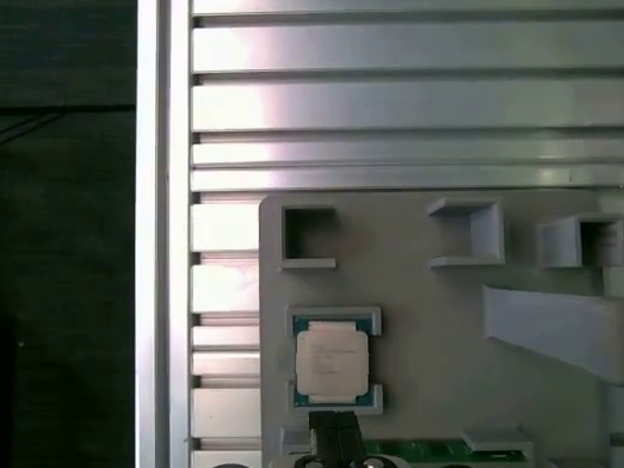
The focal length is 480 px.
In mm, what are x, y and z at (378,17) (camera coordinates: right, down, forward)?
(45, -146, 323)

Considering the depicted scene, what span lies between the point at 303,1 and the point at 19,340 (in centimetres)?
115.2

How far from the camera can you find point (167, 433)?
0.303 m

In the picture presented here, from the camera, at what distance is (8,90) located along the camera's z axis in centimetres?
119.5

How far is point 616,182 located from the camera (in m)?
0.310

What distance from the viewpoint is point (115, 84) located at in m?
1.188

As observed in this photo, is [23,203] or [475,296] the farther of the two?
[23,203]

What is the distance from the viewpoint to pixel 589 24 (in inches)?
12.52

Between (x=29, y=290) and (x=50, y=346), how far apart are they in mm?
148

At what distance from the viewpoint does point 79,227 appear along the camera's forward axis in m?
1.154

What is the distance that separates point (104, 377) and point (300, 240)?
39.96 inches

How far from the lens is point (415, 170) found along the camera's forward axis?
0.312 m

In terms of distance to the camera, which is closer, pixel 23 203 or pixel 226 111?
pixel 226 111

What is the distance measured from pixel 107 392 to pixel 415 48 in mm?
1100

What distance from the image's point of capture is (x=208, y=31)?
320 millimetres

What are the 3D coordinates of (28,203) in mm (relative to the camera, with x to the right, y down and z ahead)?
(-707, -76, 1162)

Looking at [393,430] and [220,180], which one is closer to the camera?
[393,430]
